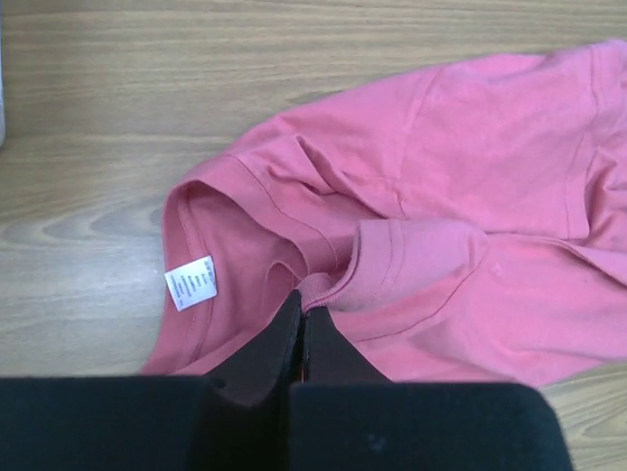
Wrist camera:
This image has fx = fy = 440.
Tell me the distance between the camera and the white label at <188, 284>. I need it in cm. -> 27.7
How far off is the white label at <188, 284> from the spot at <396, 3>? I need it in cm. -> 26.9
depth from camera for the spot at <71, 397>
I need it in cm. -> 3.3
depth of the spot at <422, 12>
I need it in cm. -> 35.4
Which of the spot at <140, 95> or the spot at <396, 3> is the shorter distance from the camera? -> spot at <140, 95>
how about the spot at <473, 278>, is it farther than 20 centimetres from the camera
(Y/N) -> Y.
What's the camera depth reading for the spot at <282, 22>? I need it in cm. -> 32.6
